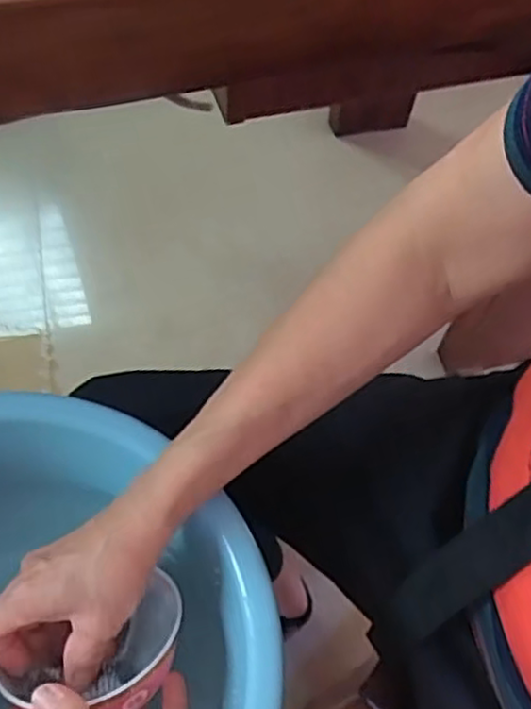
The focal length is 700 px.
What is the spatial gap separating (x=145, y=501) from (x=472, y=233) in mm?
217

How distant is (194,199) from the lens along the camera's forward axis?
1.30m

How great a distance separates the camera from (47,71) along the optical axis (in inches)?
15.13

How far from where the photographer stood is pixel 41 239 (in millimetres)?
1327

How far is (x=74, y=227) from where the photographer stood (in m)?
1.18

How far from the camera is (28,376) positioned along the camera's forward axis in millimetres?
1050

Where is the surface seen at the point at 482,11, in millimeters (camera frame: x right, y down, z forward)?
(125, -196, 422)

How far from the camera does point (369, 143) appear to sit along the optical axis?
143.2 centimetres

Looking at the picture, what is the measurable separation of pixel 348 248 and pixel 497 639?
0.732 ft

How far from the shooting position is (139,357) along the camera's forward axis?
1.30 meters

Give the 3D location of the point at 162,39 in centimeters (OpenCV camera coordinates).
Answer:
(-5.6, -16.8, 38.8)

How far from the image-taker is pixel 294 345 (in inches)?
14.60

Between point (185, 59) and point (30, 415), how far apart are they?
23.1 centimetres

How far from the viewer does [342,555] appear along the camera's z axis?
0.49 meters

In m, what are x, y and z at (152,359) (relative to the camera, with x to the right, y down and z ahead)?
(-0.216, 0.015, 1.315)

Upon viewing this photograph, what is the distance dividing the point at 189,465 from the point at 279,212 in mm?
1082

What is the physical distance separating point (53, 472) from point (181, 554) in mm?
106
